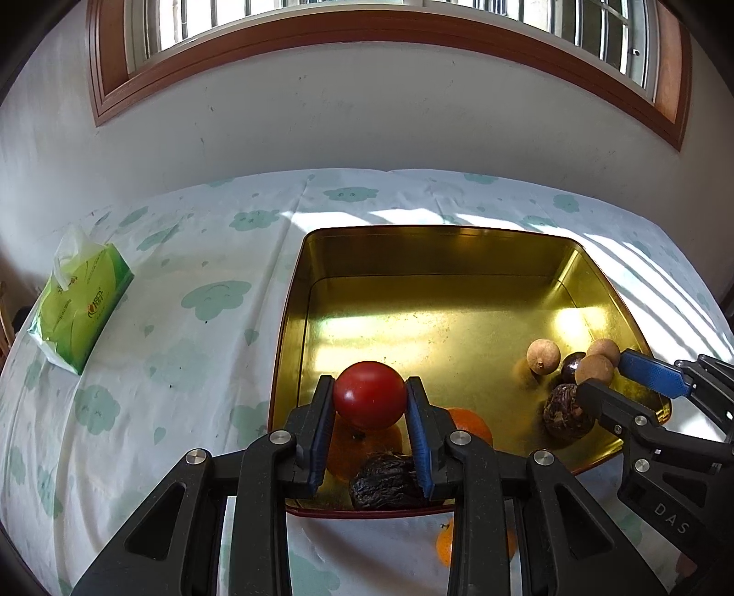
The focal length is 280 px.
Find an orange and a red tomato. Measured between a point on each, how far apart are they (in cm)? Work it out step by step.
Orange: pixel (470, 421), depth: about 11.7 cm
Red tomato: pixel (370, 398), depth: about 9.7 cm
Offset in the image plane: about 5.0 cm
Depth offset = 11.7 - 9.7 = 2.0 cm
Distance = sqrt(offset in the image plane^2 + depth offset^2) = sqrt(5.0^2 + 2.0^2) = 5.4 cm
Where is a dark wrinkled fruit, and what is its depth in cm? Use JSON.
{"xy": [386, 482], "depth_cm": 8.5}
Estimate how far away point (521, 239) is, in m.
0.203
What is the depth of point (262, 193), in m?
0.346
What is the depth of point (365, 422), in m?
0.098
